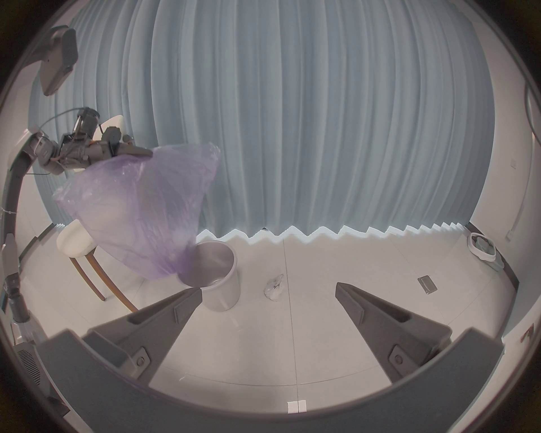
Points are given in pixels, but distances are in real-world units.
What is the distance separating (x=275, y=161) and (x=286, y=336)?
730mm

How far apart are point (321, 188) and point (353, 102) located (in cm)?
44.6

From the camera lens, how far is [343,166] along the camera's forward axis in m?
0.67

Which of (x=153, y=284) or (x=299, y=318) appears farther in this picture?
(x=153, y=284)

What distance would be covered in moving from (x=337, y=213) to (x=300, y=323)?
627 millimetres

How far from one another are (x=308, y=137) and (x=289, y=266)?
0.63m

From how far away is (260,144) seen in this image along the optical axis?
658mm

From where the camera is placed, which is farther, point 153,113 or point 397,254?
point 397,254

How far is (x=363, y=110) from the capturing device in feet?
1.62

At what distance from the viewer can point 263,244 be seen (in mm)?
849

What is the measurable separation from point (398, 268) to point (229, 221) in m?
1.02

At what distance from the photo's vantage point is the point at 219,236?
89.7 centimetres

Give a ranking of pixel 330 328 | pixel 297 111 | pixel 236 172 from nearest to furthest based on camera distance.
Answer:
pixel 330 328
pixel 297 111
pixel 236 172

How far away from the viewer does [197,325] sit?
0.46m

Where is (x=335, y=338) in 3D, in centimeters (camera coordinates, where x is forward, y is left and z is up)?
(39.4, -23.5, -43.2)

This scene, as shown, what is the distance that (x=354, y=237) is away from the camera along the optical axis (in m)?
0.83

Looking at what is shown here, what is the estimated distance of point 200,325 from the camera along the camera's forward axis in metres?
0.46

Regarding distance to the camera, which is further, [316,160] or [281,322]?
[316,160]

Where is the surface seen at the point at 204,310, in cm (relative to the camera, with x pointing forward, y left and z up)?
(51.6, 27.1, -39.2)

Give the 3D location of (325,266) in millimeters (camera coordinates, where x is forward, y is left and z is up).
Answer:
(677, -278, -247)

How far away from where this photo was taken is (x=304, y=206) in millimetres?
828

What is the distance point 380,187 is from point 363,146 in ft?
0.88

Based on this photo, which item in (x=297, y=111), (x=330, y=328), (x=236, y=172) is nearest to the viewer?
(x=330, y=328)
